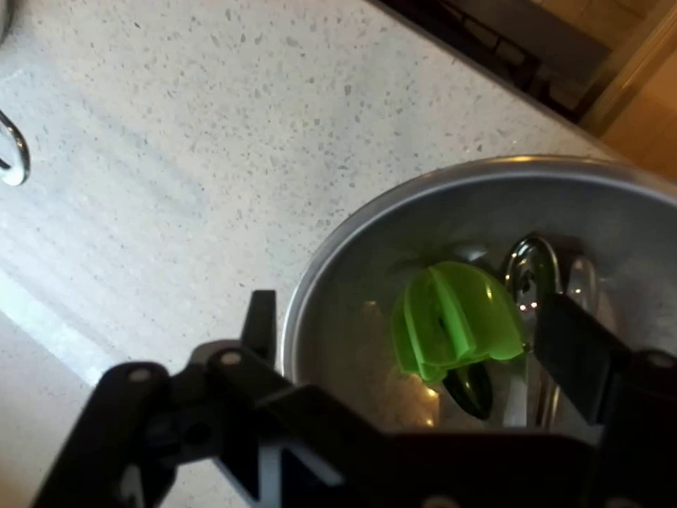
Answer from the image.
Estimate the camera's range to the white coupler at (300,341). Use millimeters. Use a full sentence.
I'd need a view that shows the white coupler, and this one doesn't.
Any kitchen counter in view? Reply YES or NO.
YES
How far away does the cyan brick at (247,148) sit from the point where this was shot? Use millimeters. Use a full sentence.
I don't see a cyan brick.
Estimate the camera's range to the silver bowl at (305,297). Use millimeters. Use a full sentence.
The estimated depth of the silver bowl at (305,297) from the camera is 216 millimeters.
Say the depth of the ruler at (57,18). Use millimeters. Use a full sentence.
This image doesn't seem to have a ruler in it.
